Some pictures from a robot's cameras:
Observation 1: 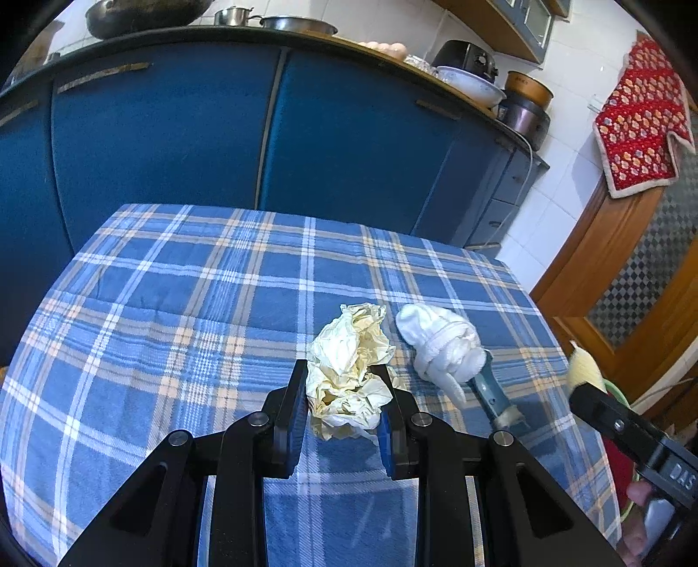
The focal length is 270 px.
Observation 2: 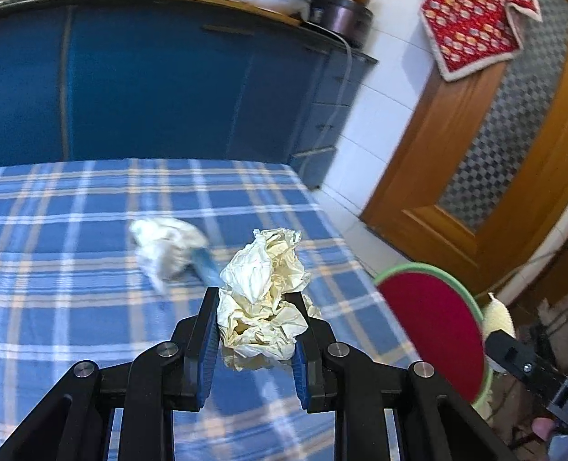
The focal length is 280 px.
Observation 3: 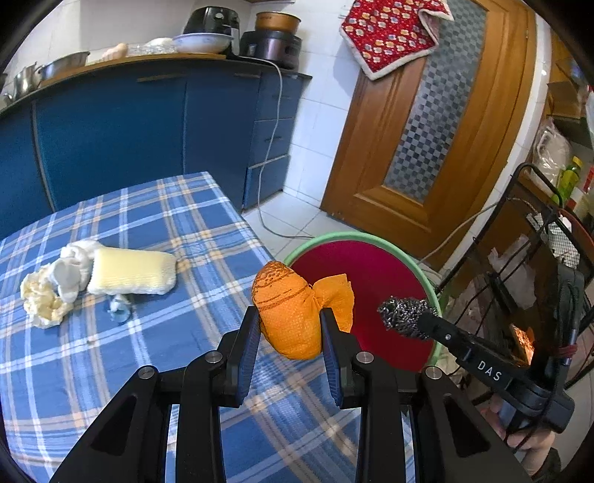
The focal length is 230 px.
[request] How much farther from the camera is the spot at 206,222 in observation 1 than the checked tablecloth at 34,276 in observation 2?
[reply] 8.0 cm
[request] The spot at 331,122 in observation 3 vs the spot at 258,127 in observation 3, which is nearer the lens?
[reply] The spot at 258,127 in observation 3
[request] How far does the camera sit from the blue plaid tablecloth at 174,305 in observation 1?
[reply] 17.3 cm
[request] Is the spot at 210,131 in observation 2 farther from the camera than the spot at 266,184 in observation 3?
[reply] No
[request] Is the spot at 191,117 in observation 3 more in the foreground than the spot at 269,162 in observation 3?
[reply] Yes
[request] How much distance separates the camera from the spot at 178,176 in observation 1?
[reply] 34.2 cm
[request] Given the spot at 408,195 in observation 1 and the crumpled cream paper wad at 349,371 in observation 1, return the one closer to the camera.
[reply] The crumpled cream paper wad at 349,371 in observation 1
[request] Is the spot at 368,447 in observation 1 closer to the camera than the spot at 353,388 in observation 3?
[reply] No
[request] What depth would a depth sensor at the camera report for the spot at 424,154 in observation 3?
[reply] 92.8 cm
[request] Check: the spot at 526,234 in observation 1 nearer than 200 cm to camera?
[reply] Yes
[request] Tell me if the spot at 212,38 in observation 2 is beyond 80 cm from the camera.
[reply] No
